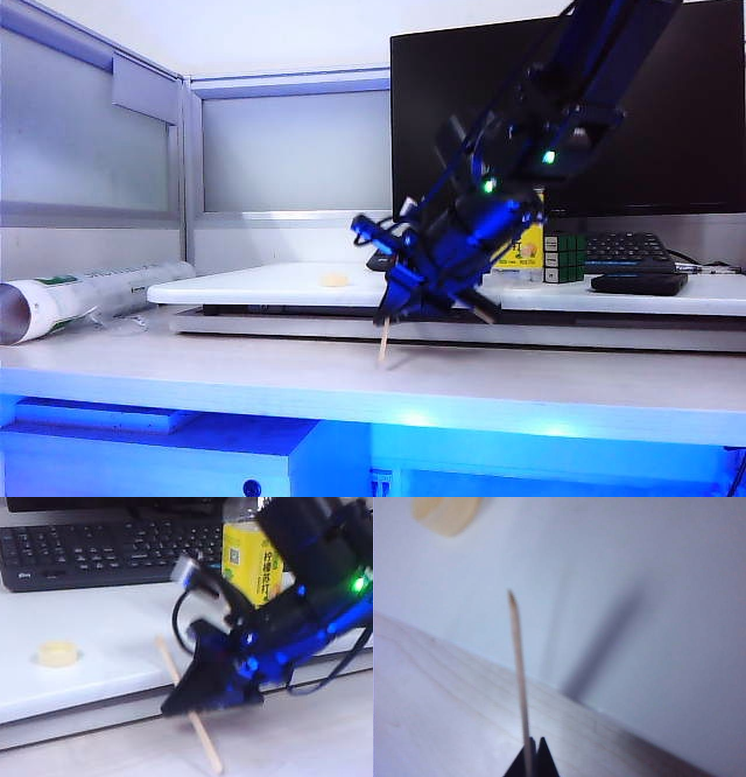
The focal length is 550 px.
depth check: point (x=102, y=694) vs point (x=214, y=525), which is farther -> point (x=214, y=525)
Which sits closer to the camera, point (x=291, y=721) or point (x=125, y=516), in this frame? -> point (x=291, y=721)
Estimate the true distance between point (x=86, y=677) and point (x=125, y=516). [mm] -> ~468 mm
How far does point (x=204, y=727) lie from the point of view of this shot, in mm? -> ~519 mm
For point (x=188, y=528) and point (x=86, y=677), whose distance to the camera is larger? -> point (x=188, y=528)
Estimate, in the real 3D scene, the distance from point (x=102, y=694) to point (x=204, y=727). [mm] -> ~104 mm
